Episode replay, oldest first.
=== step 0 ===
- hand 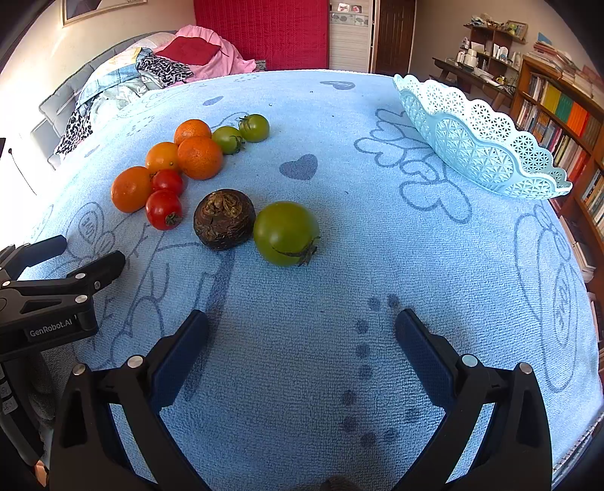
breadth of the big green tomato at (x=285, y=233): 34 millimetres.
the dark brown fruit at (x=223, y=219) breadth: 38 millimetres.
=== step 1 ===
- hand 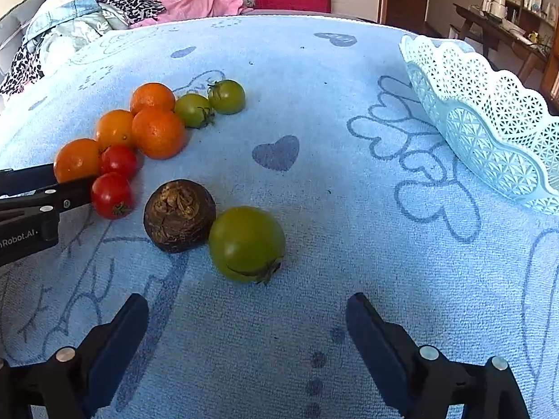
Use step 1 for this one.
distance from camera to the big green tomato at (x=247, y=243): 115 millimetres.
